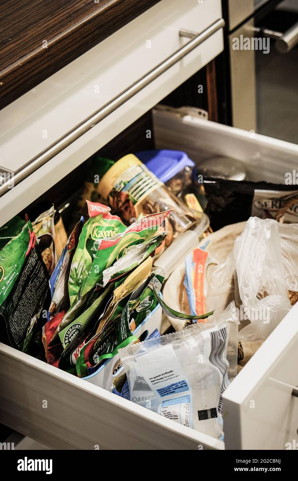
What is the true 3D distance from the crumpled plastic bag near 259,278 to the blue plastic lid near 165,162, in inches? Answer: That's roughly 14.0 inches.
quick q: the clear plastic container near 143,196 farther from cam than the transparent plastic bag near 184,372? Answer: yep
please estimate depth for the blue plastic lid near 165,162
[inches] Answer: Around 54.1 inches.
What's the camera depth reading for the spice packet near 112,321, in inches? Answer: It's roughly 41.7 inches from the lens.
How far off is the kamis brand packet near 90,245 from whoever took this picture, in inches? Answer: Somewhere near 44.8 inches.
